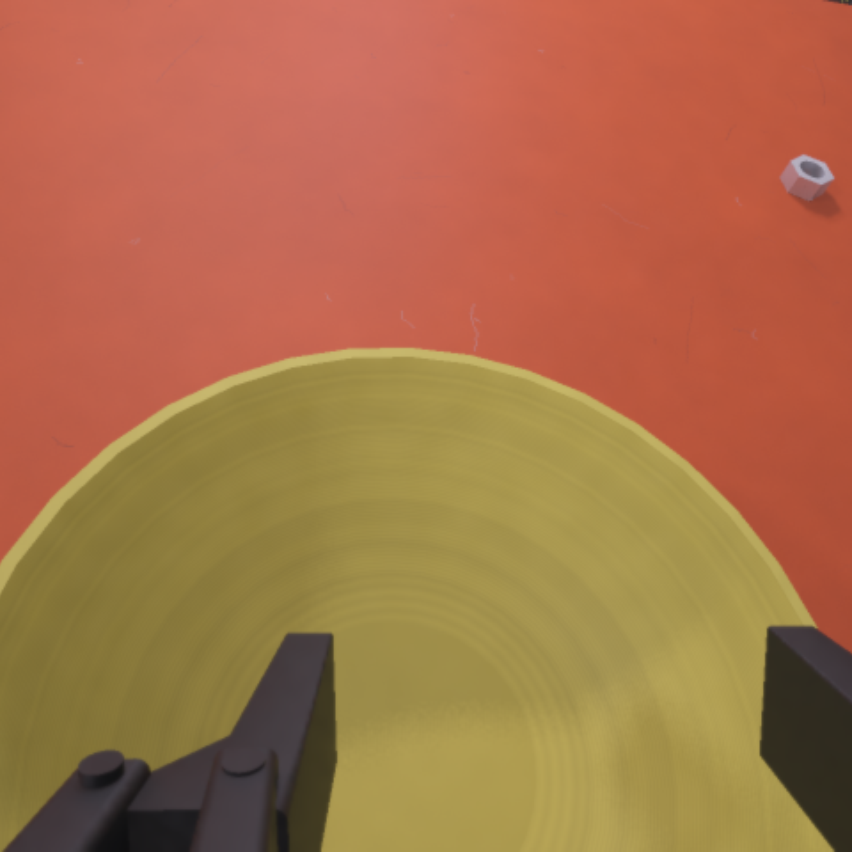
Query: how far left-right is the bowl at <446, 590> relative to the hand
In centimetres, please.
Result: 1.3 cm to the left, more or less.
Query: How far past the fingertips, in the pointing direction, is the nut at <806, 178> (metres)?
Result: Around 0.260 m forward.
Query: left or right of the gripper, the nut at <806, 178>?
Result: The nut at <806, 178>? right.
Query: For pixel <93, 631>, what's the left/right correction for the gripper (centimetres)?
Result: Looks like 9.6 cm to the left.
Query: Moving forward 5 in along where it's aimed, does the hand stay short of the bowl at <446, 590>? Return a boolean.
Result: false
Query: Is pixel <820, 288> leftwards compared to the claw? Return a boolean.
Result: false
